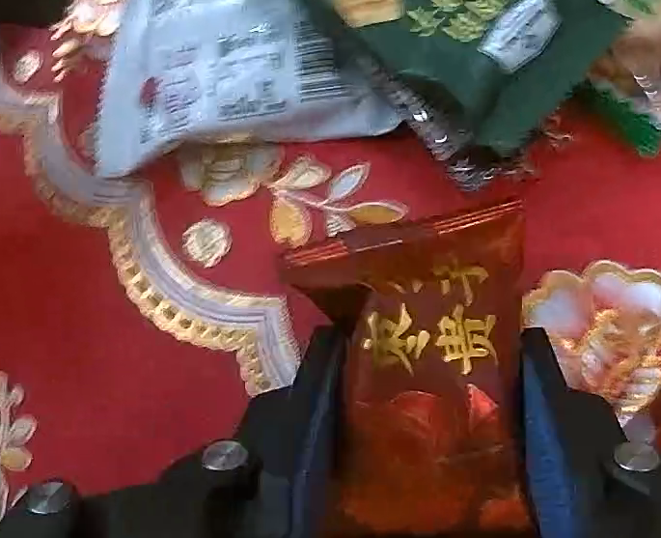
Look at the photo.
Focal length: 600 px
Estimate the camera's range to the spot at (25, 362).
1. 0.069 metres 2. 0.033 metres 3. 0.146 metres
3

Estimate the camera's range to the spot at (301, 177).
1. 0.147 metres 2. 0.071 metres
1

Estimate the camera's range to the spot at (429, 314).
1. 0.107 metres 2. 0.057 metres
1

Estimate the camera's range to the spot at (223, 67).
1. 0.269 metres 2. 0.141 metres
2

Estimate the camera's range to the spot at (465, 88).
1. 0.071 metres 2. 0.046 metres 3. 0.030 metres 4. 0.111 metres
4

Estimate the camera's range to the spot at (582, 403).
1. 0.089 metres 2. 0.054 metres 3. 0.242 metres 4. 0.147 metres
1

